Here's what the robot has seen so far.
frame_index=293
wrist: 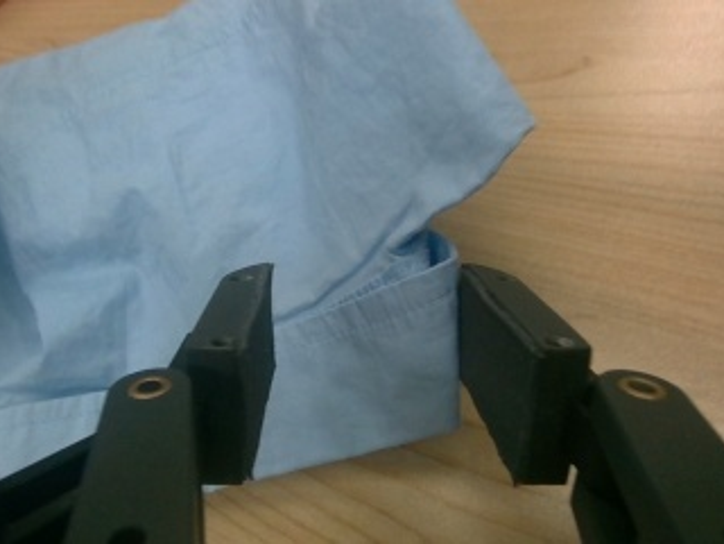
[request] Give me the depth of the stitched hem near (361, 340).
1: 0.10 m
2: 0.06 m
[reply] 1: 0.10 m
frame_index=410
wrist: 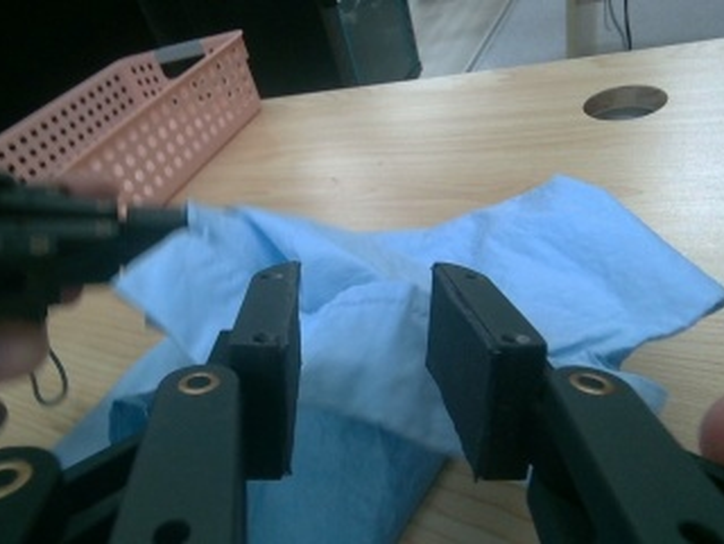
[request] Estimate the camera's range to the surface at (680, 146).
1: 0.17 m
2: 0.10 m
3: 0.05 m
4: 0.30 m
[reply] 4: 0.30 m
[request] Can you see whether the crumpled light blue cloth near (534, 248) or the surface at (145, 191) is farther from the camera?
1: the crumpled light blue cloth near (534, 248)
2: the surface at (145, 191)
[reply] 2: the surface at (145, 191)
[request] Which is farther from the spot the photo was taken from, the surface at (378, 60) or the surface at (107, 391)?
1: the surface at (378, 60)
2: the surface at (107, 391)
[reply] 1: the surface at (378, 60)
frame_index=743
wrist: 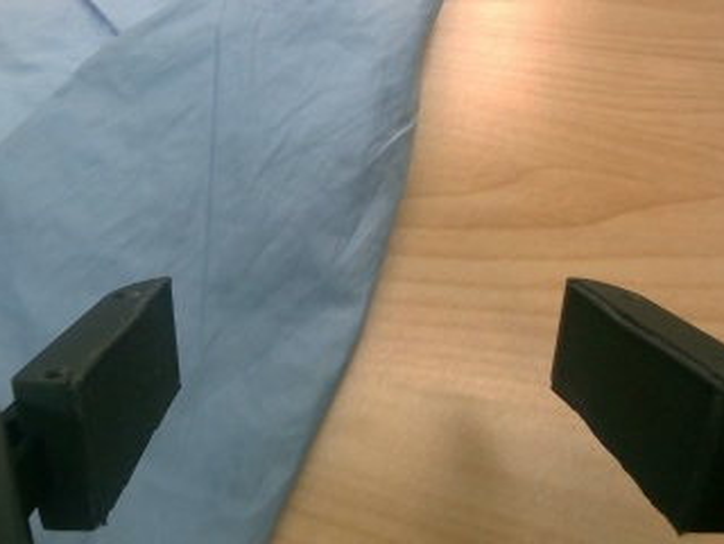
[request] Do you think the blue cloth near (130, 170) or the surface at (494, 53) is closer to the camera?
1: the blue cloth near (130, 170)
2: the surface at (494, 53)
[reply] 1: the blue cloth near (130, 170)
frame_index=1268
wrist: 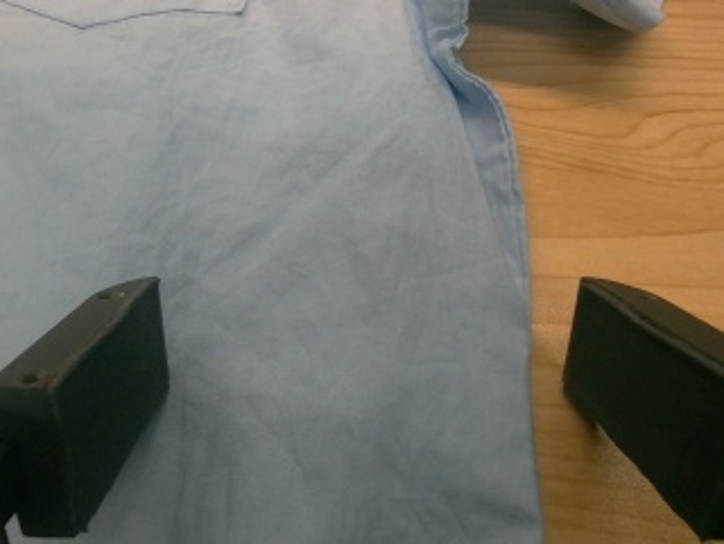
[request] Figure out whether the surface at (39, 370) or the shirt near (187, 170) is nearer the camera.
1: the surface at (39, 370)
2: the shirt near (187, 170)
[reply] 1: the surface at (39, 370)
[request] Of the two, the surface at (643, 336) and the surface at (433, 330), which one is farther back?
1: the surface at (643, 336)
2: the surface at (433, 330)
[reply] 2: the surface at (433, 330)
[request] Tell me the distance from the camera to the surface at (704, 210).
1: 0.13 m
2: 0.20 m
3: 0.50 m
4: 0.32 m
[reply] 1: 0.13 m
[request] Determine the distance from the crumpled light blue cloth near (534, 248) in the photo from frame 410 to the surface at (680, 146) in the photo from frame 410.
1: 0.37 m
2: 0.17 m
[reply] 2: 0.17 m
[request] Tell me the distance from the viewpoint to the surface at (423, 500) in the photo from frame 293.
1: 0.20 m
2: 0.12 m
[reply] 2: 0.12 m
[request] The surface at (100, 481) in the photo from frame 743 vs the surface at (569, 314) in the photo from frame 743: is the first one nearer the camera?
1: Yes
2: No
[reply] 1: Yes
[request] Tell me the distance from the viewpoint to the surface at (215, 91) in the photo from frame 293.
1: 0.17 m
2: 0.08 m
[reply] 1: 0.17 m
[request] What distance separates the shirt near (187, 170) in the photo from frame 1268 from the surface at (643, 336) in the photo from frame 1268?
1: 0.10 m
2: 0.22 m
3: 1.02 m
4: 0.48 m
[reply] 1: 0.10 m
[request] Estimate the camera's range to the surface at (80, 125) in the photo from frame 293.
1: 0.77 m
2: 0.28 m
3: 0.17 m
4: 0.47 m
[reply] 3: 0.17 m
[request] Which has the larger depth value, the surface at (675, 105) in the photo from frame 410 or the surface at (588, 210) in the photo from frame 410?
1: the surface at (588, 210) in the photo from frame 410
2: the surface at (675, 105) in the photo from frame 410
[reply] 2: the surface at (675, 105) in the photo from frame 410
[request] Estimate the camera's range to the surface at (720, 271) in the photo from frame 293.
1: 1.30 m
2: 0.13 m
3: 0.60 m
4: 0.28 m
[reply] 2: 0.13 m
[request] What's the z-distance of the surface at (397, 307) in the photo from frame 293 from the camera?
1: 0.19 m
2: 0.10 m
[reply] 2: 0.10 m
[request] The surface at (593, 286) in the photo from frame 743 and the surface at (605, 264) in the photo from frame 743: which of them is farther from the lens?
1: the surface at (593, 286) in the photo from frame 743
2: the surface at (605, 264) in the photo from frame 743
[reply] 2: the surface at (605, 264) in the photo from frame 743
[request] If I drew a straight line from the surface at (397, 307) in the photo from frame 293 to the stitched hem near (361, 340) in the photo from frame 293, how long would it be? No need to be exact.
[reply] 0.01 m.
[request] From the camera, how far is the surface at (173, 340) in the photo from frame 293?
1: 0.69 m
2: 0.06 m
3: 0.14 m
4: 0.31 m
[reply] 3: 0.14 m
